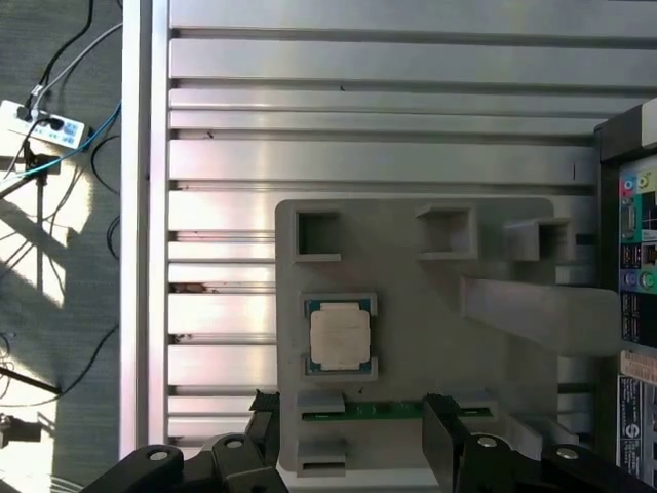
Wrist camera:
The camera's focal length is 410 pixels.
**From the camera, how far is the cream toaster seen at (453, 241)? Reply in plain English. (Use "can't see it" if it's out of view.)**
can't see it

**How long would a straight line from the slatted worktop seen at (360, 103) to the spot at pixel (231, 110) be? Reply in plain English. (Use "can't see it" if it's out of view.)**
The slatted worktop seen at (360, 103) and the spot at pixel (231, 110) sit about 10.2 centimetres from each other.

